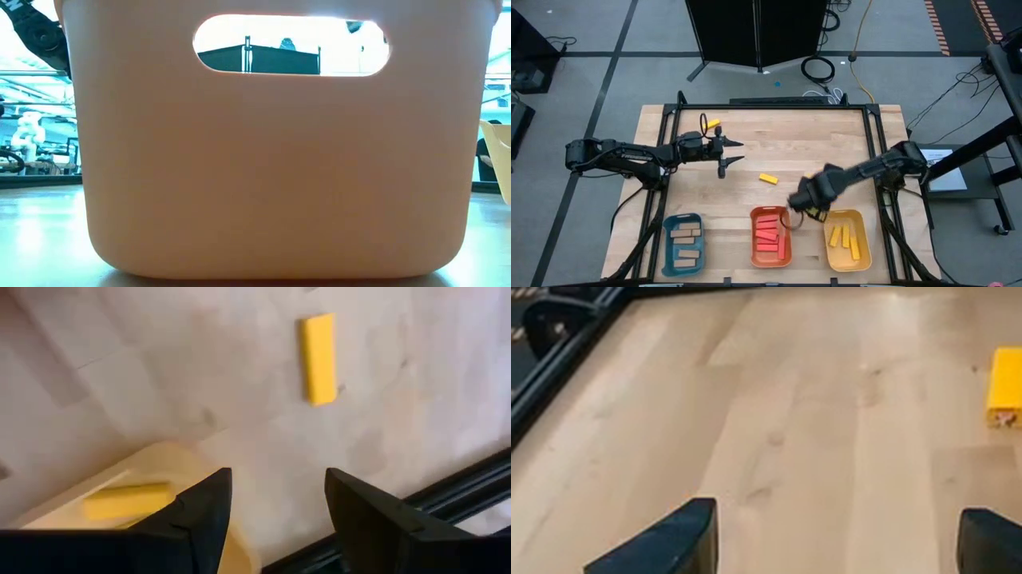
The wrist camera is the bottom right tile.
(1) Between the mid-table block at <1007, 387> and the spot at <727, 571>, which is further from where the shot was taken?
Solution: mid-table block at <1007, 387>
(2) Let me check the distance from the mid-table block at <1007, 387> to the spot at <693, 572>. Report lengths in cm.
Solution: 35.4
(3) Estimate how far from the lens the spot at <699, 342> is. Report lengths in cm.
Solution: 55.8
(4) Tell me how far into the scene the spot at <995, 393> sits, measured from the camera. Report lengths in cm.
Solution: 39.4
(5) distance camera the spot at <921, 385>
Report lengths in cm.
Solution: 43.9
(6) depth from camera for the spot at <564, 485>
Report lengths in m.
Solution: 0.419
